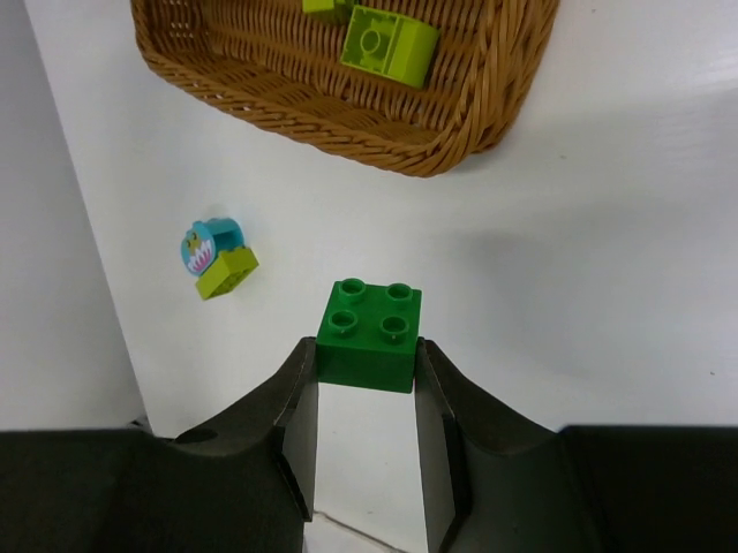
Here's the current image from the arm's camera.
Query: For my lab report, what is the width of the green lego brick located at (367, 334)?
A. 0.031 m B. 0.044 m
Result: A
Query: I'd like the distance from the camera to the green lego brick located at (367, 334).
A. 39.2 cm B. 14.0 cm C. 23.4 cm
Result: B
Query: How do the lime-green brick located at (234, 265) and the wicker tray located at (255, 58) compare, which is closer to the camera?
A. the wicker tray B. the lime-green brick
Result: A
